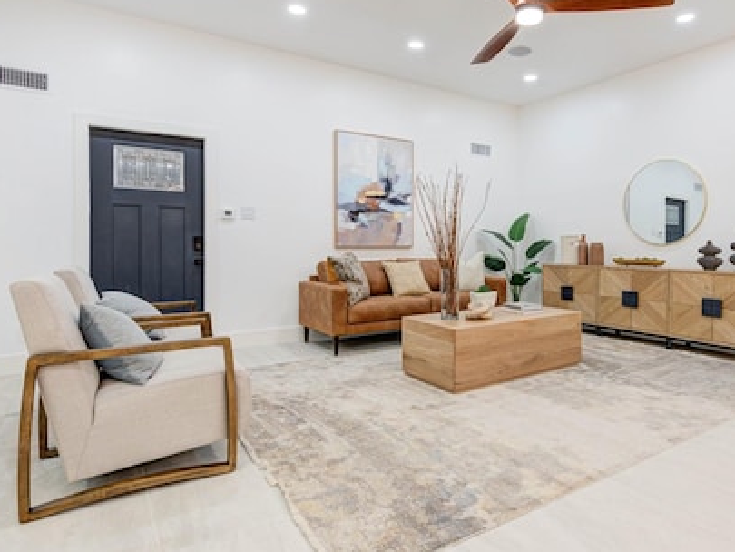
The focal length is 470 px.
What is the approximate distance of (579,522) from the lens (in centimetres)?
170

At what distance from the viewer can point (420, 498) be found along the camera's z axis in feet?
6.37

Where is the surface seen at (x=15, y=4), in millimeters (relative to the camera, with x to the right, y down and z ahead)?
(-2755, -2191, 4137)

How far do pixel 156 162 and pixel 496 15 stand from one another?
11.1 feet

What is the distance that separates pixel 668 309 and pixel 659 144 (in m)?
1.90

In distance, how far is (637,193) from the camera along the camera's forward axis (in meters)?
4.99

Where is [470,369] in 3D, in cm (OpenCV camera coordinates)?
(74, 64, 326)

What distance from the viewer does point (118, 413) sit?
2108mm

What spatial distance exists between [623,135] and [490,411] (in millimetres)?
4107

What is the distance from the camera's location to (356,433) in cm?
265

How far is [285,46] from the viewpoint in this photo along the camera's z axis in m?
4.94

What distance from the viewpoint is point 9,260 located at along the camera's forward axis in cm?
428

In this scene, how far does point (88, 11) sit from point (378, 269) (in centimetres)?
347

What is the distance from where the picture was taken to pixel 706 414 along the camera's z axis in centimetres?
263

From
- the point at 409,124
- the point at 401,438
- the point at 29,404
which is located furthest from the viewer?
the point at 409,124

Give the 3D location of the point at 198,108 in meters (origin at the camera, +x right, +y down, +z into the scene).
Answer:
(-1.58, -1.64, 4.78)

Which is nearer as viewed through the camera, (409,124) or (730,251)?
(730,251)

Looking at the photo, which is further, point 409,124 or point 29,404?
point 409,124

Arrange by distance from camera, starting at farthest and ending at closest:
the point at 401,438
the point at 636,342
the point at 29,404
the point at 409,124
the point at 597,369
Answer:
1. the point at 409,124
2. the point at 636,342
3. the point at 597,369
4. the point at 401,438
5. the point at 29,404

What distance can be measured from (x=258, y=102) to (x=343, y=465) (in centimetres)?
395

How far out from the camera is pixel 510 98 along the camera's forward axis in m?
6.34

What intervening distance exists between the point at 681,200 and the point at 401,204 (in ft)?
10.4
